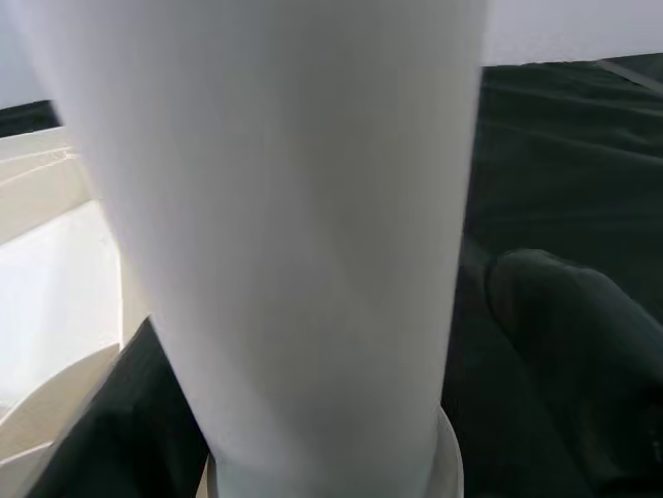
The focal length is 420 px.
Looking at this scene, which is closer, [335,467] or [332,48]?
[332,48]

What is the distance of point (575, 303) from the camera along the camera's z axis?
2.81 inches

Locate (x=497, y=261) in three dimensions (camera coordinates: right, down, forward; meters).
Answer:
(0.036, 0.004, 0.092)

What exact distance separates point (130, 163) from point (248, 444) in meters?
0.043

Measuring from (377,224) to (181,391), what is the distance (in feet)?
0.133

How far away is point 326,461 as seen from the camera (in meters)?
0.062

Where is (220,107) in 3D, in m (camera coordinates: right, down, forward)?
(-0.012, -0.015, 0.044)

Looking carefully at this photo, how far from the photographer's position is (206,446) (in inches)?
2.69

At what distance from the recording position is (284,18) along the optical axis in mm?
40

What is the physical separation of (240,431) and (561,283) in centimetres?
6.1

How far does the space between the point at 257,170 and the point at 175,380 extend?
0.037 m

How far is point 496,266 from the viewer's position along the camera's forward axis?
0.300ft

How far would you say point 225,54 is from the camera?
41mm

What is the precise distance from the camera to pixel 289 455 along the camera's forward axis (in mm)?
61

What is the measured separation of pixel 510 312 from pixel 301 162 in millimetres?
59

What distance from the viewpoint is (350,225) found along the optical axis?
5.4 cm

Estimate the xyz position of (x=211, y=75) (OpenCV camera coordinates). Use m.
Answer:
(-0.012, -0.017, 0.042)

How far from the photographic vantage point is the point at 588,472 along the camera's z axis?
6.5cm
